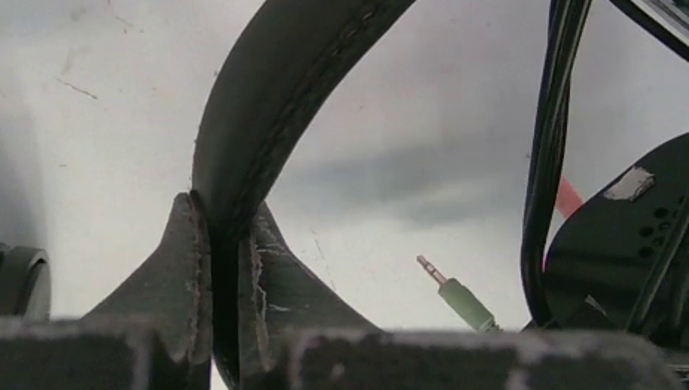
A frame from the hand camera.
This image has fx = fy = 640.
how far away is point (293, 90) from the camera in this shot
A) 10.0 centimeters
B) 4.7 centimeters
A
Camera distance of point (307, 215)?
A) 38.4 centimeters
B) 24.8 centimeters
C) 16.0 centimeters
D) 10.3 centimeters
B
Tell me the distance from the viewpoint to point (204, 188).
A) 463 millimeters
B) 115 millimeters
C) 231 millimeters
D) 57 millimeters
B
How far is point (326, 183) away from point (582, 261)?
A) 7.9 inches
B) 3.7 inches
B
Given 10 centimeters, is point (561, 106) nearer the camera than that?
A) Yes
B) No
B
